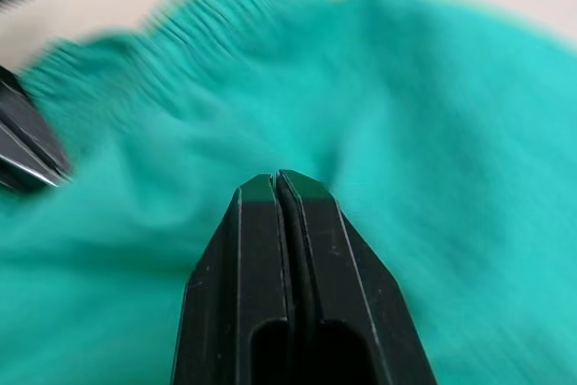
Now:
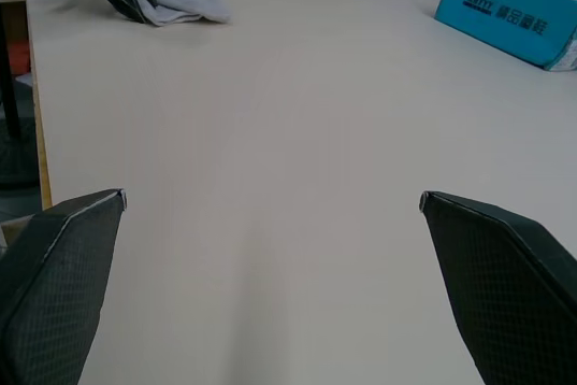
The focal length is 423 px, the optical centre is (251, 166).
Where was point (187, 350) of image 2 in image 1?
out of view
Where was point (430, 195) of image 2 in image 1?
on the gripper
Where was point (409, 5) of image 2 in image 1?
out of view
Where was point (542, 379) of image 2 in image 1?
on the gripper
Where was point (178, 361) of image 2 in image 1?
out of view
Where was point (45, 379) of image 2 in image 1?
on the gripper
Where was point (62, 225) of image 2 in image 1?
on the gripper
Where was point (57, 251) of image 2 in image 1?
on the gripper
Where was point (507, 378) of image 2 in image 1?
on the gripper
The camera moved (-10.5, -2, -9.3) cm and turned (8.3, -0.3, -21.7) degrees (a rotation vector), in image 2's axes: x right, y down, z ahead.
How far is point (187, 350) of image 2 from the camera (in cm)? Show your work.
Match in image 1: out of view, so can't triangulate
Depth ≈ 16.2 cm
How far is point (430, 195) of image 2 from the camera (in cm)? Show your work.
Match in image 1: it moves with the camera, so can't triangulate
Depth ≈ 10.2 cm
